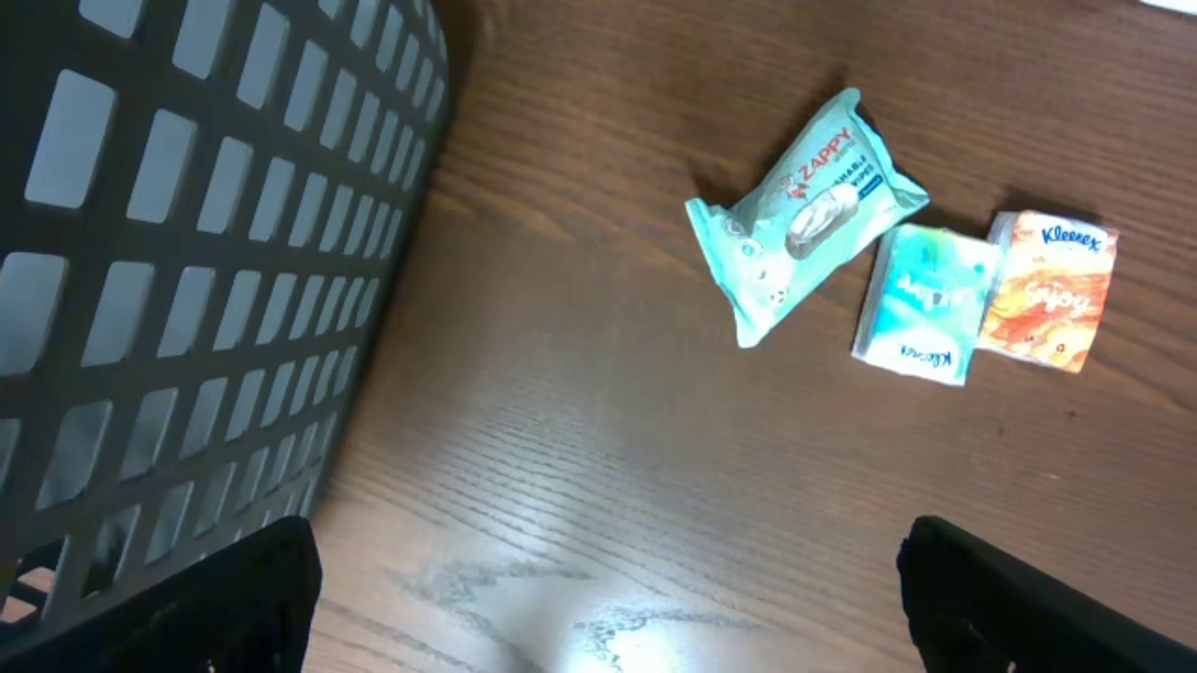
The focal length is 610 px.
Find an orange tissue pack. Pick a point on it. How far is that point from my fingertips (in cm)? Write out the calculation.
Where the fingertips would meet: at (598, 553), depth ≈ 9.5 cm
Orange tissue pack: at (1057, 270), depth ≈ 29.6 cm
Ahead = object depth − fingertip depth = 29.6 − 9.5 = 20.1 cm
Right of the fingertips ≈ 22.4 cm
Down from the fingertips ≈ -6.7 cm
Straight-line distance = √(ahead² + right² + down²) = √(20.1² + 22.4² + (-6.7)²) = 30.8 cm
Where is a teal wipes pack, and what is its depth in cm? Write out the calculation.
Location: (833, 197)
Edges: (715, 278), (890, 153)
Span in the image = √((890 − 715)² + (278 − 153)²) = 215 px
Physical span ≈ 10.4 cm
Distance from the camera = focal length × physical span ÷ span in the image = 610 × 10.4 ÷ 215 = 29.5 cm
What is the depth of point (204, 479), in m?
0.204
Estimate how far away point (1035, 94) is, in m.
0.323
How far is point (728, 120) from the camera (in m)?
0.335
